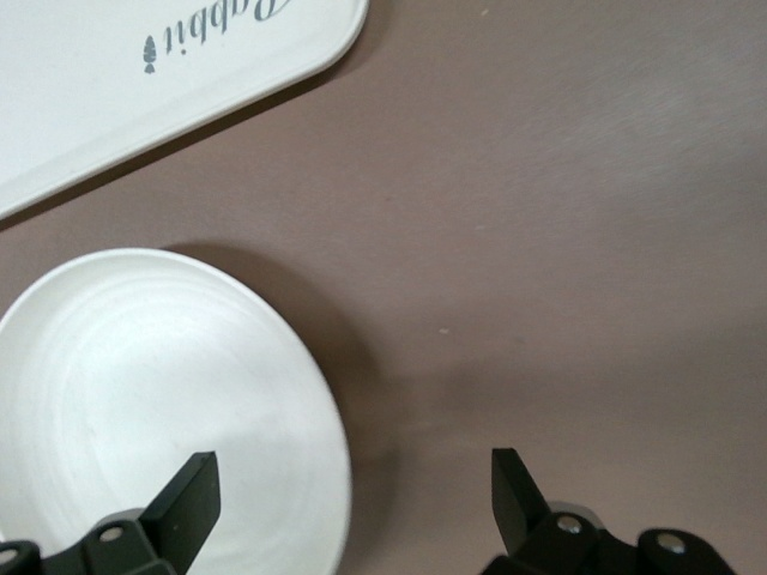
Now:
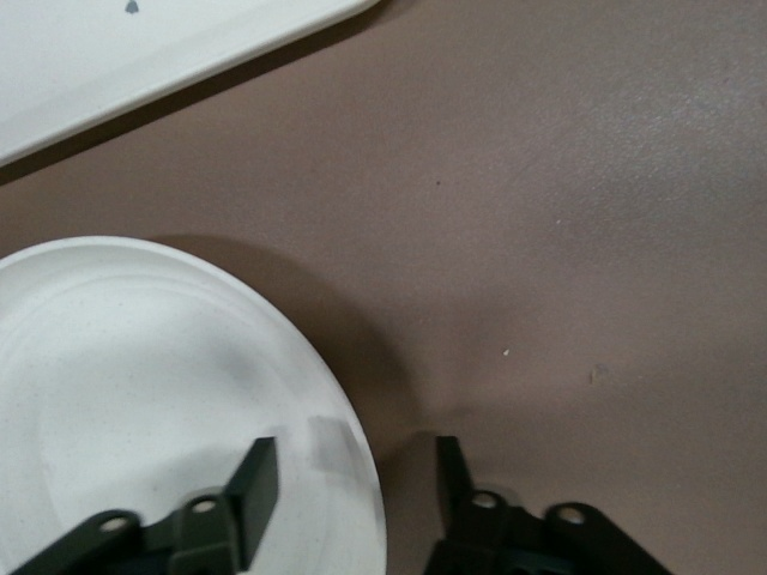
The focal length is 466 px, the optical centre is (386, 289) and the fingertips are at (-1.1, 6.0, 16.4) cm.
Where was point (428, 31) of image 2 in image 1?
[376, 82]
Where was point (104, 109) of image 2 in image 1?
[130, 150]
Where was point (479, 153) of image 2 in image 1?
[419, 175]
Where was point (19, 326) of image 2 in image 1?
[68, 319]
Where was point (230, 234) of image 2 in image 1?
[230, 242]
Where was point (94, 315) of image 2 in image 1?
[126, 309]
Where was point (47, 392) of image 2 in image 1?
[90, 371]
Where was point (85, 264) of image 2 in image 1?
[118, 269]
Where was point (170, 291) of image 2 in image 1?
[185, 289]
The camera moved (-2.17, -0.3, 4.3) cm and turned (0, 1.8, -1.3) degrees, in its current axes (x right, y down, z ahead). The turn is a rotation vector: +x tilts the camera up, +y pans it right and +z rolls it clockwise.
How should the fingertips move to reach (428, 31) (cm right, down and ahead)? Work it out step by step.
Match in image 1: (376, 82)
Lens distortion: small
With the camera's turn undone = (376, 82) rotated by (0, -1.8, 1.3) degrees = (366, 81)
Disparity in x = 366 − 428 = -62 px
Pixels from centre = 366 − 386 = -20 px
Depth = (focal length × move right − pixels from centre × move ahead) / disparity = (466 × (-2.17) − (-20) × 4.3) / (-62) = (-1011.22 − (-86)) / (-62) = -925.22 / (-62) = 14.9 cm
Right of the camera = (x − centre x) × depth / focal length = (428 − 386) × 14.9 / 466 = 1.3 cm
Down from the camera = (y − centre y) × depth / focal length = (31 − 289) × 14.9 / 466 = -8.2 cm
From the fingertips = (right, down, depth) − fingertips = (1.3, -8.2, 14.9) − (-1.1, 6.0, 16.4) = (2.4, -14.2, -1.5) cm
Between the fingers? no
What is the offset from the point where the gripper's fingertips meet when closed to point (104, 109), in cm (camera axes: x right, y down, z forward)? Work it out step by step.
Match in image 1: (130, 150)
Lens distortion: small
With the camera's turn undone = (130, 150) rotated by (0, -1.8, 1.3) degrees = (114, 141)
Disparity in y = 141 − 109 = 32 px
Pixels from centre = 141 − 289 = -148 px
Depth = (focal length × move down − pixels from centre × move ahead) / disparity = (466 × (-0.3) − (-148) × 4.3) / 32 = (-139.8 − (-636.4)) / 32 = 496.6 / 32 = 15.5 cm
Right of the camera ≈ -9.5 cm
Down from the camera ≈ -6.1 cm
From the fingertips = (right, down, depth) − fingertips = (-9.5, -6.1, 15.5) − (-1.1, 6.0, 16.4) = (-8.4, -12.1, -0.9) cm
Between the fingers? no
